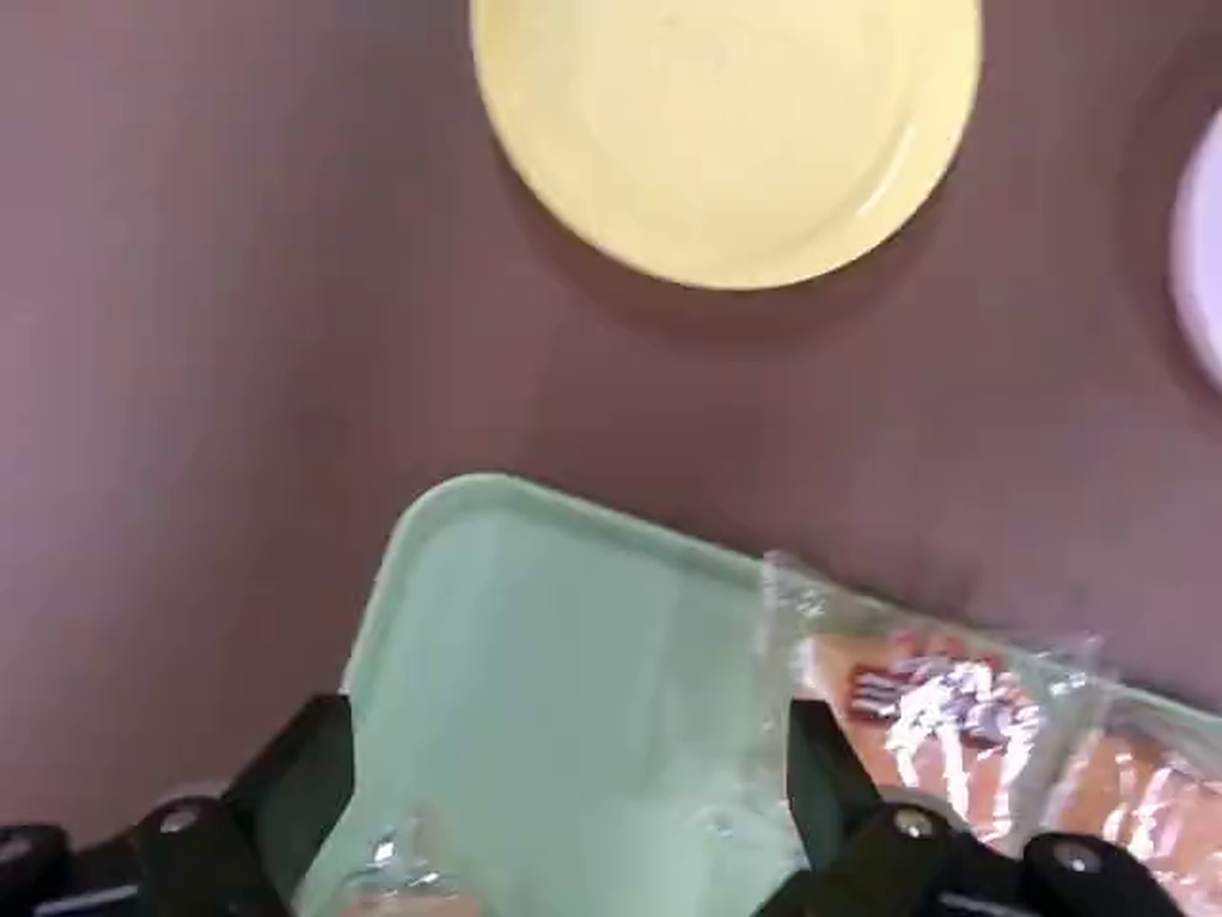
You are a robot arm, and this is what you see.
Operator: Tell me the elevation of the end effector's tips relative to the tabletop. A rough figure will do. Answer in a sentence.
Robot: The tips are 13 cm up.
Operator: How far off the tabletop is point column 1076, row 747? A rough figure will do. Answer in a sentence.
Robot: It's 2 cm up.
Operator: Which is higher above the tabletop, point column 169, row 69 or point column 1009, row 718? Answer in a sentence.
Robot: It's point column 1009, row 718.
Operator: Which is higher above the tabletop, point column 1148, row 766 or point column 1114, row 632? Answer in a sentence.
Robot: Point column 1148, row 766 is higher.
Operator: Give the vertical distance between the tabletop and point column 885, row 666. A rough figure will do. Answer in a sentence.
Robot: It's 4 cm up.
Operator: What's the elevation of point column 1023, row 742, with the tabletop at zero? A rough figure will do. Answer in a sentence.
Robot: It's 3 cm up.
